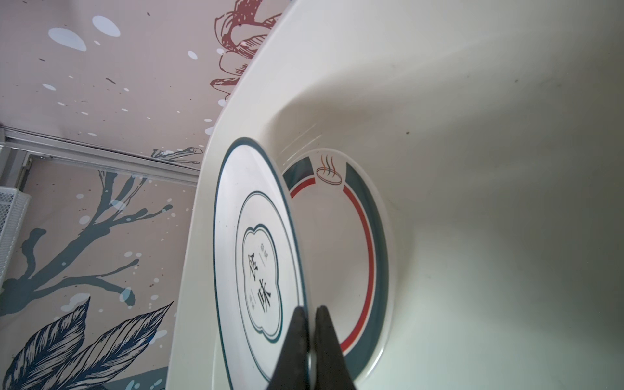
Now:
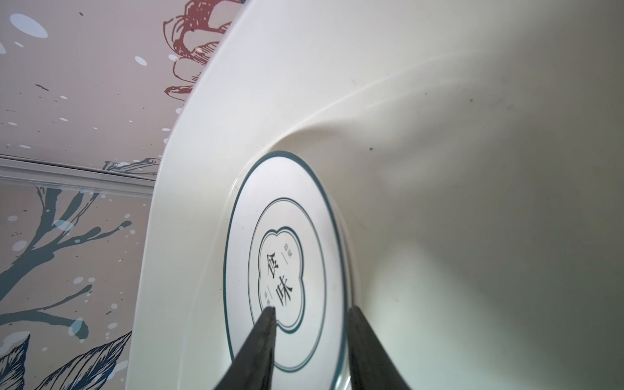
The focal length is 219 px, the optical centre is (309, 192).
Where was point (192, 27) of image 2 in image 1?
[240, 22]
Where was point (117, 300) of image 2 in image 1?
[158, 275]
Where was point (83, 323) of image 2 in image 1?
[131, 292]
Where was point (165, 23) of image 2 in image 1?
[216, 20]
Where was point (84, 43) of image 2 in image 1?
[147, 41]
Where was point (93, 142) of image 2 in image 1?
[145, 131]
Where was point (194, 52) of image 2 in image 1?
[239, 45]
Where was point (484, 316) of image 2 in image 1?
[521, 292]
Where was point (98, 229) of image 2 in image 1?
[145, 210]
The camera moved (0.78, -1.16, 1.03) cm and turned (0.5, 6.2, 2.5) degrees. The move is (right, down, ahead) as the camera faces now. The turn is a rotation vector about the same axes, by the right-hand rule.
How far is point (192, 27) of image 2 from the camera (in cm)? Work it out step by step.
Same point in image 1: (240, 22)
Lens distortion: small, but non-square pixels can throw off triangulation
Depth by eye ≈ 20.3 cm
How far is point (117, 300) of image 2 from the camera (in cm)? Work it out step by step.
Same point in image 1: (158, 275)
Lens distortion: small, but non-square pixels can throw off triangulation
Depth by eye ≈ 50.8 cm
